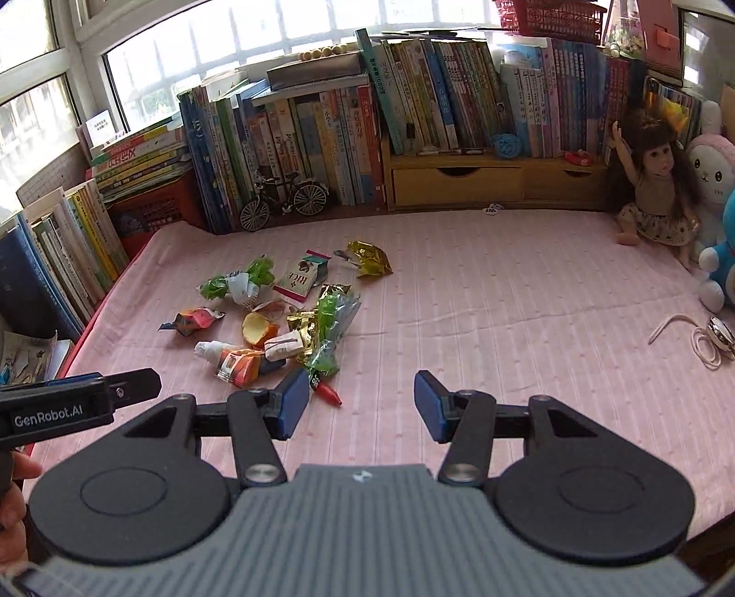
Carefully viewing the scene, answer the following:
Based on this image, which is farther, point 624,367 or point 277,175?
point 277,175

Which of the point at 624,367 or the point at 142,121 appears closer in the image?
the point at 624,367

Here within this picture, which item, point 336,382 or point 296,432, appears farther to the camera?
point 336,382

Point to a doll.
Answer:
[653,184]

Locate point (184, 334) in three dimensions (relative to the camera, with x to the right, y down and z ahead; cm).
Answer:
(-24.6, 5.7, 42.4)

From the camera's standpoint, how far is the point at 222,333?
1.422 ft

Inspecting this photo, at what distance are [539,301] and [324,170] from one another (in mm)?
448

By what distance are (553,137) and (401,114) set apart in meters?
0.28

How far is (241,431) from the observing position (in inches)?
2.80

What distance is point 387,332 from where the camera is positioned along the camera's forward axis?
1.319 ft

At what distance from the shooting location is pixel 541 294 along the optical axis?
411 mm

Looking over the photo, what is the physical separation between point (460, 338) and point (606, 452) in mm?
333

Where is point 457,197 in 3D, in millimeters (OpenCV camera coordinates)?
(169, -171, 584)

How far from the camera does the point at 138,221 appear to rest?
23.94 inches

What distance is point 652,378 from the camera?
0.948 ft

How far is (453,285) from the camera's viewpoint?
0.44 metres

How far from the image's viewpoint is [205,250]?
1.961ft

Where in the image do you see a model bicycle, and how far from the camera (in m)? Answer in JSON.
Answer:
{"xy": [285, 200], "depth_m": 0.630}

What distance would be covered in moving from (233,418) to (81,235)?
66.9 cm
